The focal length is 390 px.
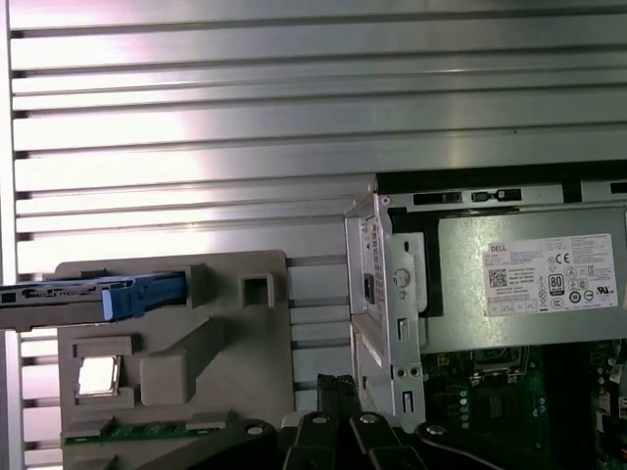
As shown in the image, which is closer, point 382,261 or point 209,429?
point 382,261

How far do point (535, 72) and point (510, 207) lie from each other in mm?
255

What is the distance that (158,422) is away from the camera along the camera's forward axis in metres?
0.357

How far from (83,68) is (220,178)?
175mm

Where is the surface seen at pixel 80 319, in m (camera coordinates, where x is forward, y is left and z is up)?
(0.215, 0.131, -0.045)

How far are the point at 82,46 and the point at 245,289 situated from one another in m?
0.290

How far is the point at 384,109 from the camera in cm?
38.1

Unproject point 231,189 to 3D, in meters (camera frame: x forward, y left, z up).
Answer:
(0.375, 0.079, 0.048)

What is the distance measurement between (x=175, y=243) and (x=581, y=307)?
32.6 cm

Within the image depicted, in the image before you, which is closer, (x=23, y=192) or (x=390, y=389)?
(x=390, y=389)

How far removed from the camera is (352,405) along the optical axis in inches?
5.12

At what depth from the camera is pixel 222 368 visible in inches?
14.30

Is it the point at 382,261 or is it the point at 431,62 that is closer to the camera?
the point at 382,261

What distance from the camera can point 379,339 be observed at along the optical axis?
258mm

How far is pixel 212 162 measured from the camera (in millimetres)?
376

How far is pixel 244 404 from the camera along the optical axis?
14.27 inches

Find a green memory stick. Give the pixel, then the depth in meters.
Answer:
(146, 429), 0.345 meters

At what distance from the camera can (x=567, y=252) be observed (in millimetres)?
220
